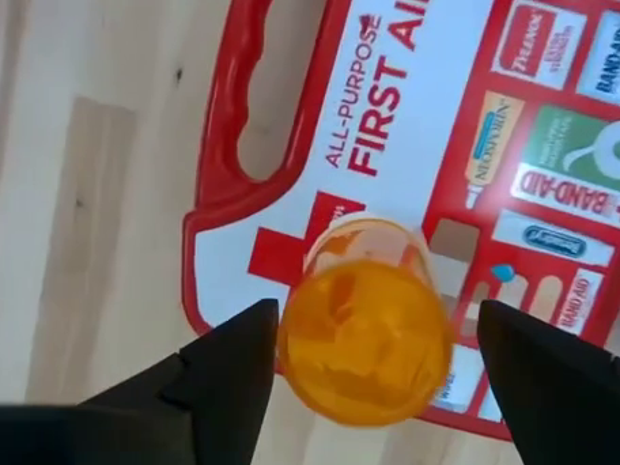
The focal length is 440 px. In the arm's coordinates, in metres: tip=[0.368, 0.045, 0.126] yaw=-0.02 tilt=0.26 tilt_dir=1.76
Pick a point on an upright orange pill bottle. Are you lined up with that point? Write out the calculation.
Upright orange pill bottle: at (365, 339)
Spot straight below the gripper: (380, 316)
Offset right in the image ≈ -0.004 m
Offset up in the image ≈ 0.000 m
Image right, in the arm's axes = (cos(yaw), sin(yaw)) = (cos(-0.02), sin(-0.02)) = (1.000, -0.020)
Image up, in the arm's axes = (-sin(yaw), cos(yaw)) = (0.020, 1.000)
Move = offset right × image right + offset up × image up = -0.004 × (1.000, -0.020) + 0.000 × (0.020, 1.000) = (-0.004, 0.000) m
Goal = tip + move = (0.368, 0.045) + (-0.004, 0.000) = (0.364, 0.045) m
Distance to move = √((-0.004)² + 0.000²) = 0.004 m
Lined up (within 0.02 m)? 0.004 < 0.02, so yes
